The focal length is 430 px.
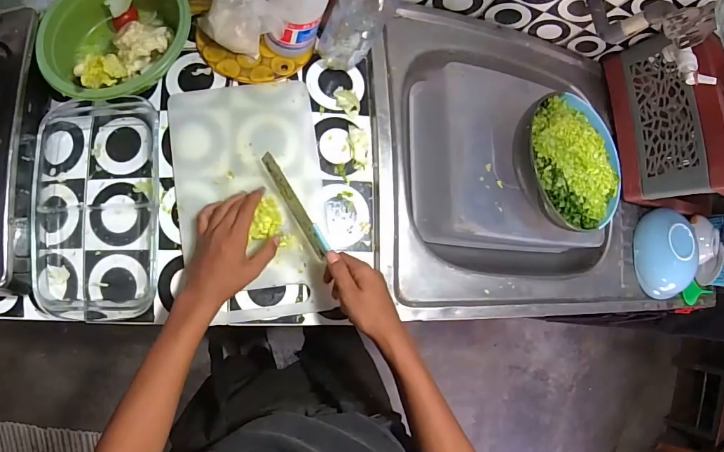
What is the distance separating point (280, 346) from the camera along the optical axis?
129.5cm

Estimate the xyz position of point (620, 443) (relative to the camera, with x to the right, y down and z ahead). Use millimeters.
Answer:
(1561, 1117, 1910)

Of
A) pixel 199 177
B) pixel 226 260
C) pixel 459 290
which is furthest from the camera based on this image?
pixel 459 290

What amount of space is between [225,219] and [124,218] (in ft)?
0.471

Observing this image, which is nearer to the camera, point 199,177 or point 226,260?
point 226,260

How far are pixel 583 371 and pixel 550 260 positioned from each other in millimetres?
1402

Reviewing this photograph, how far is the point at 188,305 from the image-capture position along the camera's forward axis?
446 mm

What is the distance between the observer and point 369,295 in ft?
1.620

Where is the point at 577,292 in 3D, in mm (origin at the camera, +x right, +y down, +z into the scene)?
(408, 106, 727)

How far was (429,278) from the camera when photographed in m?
0.633

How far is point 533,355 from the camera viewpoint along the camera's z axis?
5.412 feet

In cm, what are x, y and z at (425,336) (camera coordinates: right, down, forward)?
(23.5, 38.3, 149.7)

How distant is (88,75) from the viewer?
1.320ft

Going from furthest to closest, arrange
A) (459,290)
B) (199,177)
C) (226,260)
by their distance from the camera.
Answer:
(459,290) → (199,177) → (226,260)

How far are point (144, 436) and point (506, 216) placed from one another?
572mm

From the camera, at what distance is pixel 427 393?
17.40 inches

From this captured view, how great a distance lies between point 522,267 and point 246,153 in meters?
0.471

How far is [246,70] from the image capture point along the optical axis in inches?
22.89

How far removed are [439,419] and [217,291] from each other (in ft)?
0.942

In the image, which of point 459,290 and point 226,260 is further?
point 459,290

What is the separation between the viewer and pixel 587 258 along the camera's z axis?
749 millimetres

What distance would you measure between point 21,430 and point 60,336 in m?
0.418
